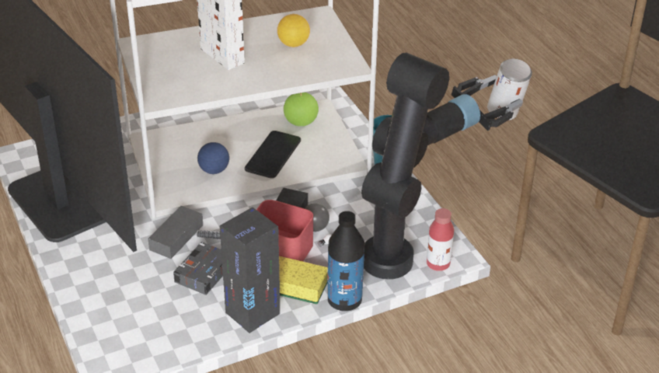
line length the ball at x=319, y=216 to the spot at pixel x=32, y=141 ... 2 ft.
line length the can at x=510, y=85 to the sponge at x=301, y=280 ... 2 ft.
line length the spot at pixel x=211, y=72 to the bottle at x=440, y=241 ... 2 ft.
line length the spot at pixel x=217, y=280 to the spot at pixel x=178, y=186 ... 1 ft.
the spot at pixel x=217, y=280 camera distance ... 7 ft.
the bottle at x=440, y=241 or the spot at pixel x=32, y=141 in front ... The bottle at x=440, y=241.
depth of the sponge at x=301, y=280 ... 7 ft.
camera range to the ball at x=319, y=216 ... 7 ft.
